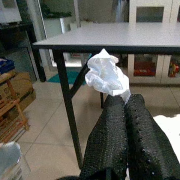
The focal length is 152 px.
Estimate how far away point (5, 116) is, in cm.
113.0
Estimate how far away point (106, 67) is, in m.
0.092
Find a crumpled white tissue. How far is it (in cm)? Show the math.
Position in the image: (105, 76)
Endpoints: (87, 63), (129, 83)
Size in pixels = √((129 − 87)² + (83 − 63)²) = 47 px
Physical size ≈ 3.0 cm
Depth = focal length × physical size / size in pixels = 152 × 3.0 / 47 = 9.7 cm
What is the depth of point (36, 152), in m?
0.945
